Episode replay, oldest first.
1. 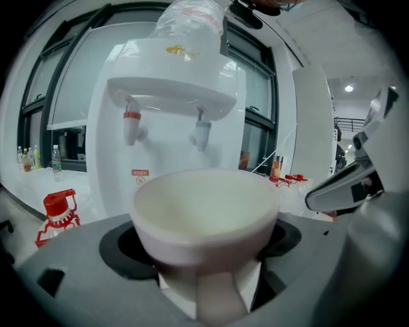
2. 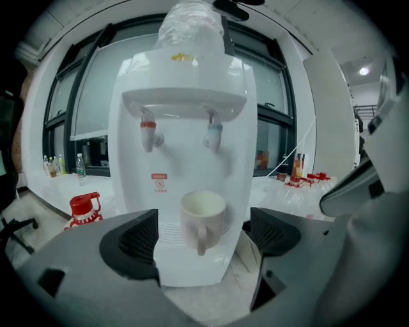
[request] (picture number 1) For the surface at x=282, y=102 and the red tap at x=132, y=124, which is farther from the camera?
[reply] The surface at x=282, y=102 is more distant.
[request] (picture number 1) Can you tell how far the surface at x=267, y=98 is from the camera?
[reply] Depth: 99.6 centimetres.
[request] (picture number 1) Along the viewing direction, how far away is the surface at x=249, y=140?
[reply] 116.7 centimetres from the camera.
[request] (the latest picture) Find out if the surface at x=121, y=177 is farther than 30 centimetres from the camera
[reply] No.
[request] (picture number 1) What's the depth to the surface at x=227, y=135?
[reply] It's about 18.8 centimetres away.
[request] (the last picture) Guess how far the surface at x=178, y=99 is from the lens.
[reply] Approximately 14.6 centimetres.
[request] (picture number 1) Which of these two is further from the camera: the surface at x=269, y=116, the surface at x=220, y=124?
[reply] Looks like the surface at x=269, y=116.
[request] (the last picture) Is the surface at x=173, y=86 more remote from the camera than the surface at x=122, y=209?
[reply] No.
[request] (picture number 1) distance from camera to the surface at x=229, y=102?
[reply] I'd say 16.6 centimetres.
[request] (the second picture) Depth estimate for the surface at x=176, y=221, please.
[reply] Maybe 20.8 centimetres.
